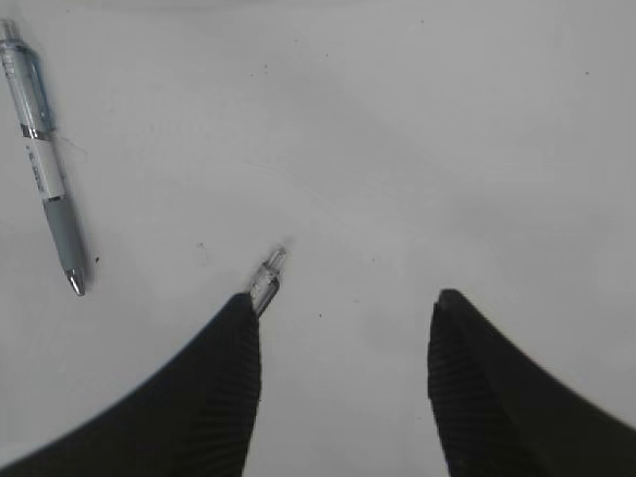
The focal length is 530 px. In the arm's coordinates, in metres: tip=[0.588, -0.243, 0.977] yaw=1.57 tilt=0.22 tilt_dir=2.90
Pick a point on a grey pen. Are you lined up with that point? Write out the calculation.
Grey pen: pixel (264, 285)
Going straight down, the gripper lands at: (319, 169)
Error right in the picture: about -0.033 m
Error up in the picture: about -0.065 m
Picture right, in the arm's axes = (cos(yaw), sin(yaw)) = (cos(1.57), sin(1.57)) = (0.001, 1.000)
Picture up, in the arm's axes = (-sin(yaw), cos(yaw)) = (-1.000, 0.001)
Move = error right * picture right + error up * picture up = -0.033 * (0.001, 1.000) + (-0.065) * (-1.000, 0.001) = (0.065, -0.033) m
Goal = tip + move = (0.588, -0.243) + (0.065, -0.033) = (0.653, -0.276) m
Distance to move = sqrt(0.065^2 + (-0.033)^2) = 0.073 m
Lined up (within 0.02 m)? 0.073 >= 0.02, so no
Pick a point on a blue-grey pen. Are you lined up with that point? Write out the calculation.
Blue-grey pen: pixel (20, 62)
Going straight down, the gripper lands at: (319, 169)
Error right in the picture: about -0.153 m
Error up in the picture: about 0.058 m
Picture right, in the arm's axes = (cos(yaw), sin(yaw)) = (cos(1.57), sin(1.57)) = (0.001, 1.000)
Picture up, in the arm's axes = (-sin(yaw), cos(yaw)) = (-1.000, 0.001)
Move = error right * picture right + error up * picture up = -0.153 * (0.001, 1.000) + 0.058 * (-1.000, 0.001) = (-0.058, -0.153) m
Goal = tip + move = (0.588, -0.243) + (-0.058, -0.153) = (0.530, -0.396) m
Distance to move = sqrt((-0.058)^2 + (-0.153)^2) = 0.164 m
Lined up (within 0.02 m)? 0.164 >= 0.02, so no
